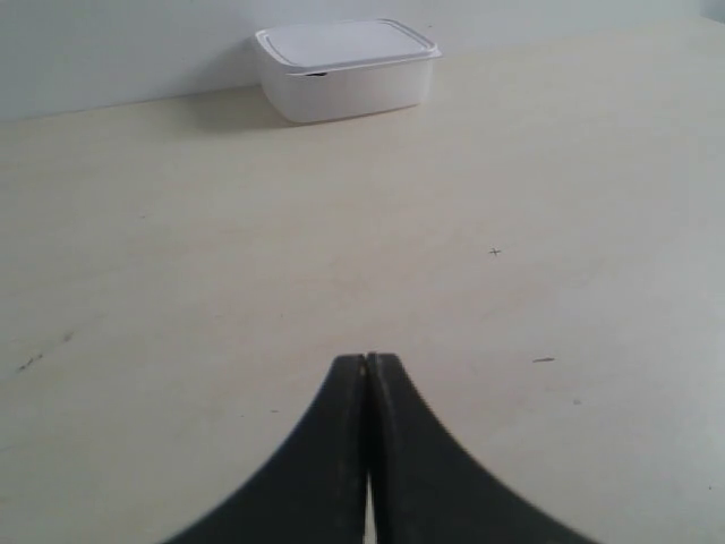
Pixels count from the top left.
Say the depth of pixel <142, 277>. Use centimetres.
39.3 centimetres.
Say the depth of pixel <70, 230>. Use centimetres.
43.4 centimetres.
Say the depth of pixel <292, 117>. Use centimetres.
58.8 centimetres.
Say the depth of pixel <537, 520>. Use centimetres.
6.2 centimetres.
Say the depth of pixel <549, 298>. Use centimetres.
38.9 centimetres.
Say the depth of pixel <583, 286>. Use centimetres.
40.1 centimetres.
